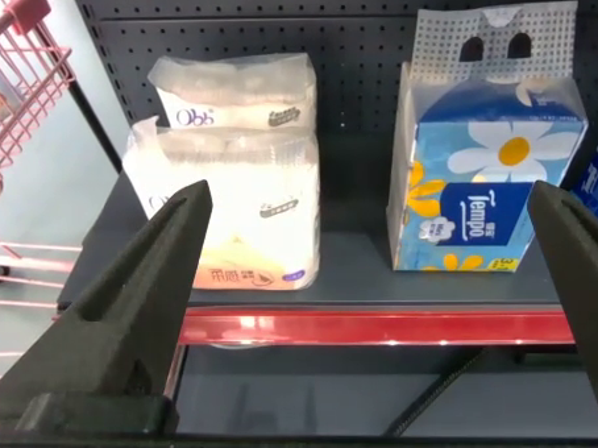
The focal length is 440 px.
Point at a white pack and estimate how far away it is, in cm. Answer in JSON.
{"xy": [254, 164], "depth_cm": 36.9}
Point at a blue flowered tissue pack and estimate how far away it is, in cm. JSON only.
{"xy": [491, 123], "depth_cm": 33.7}
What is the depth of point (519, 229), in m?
0.423
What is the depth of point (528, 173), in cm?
37.1
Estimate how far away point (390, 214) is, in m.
0.492
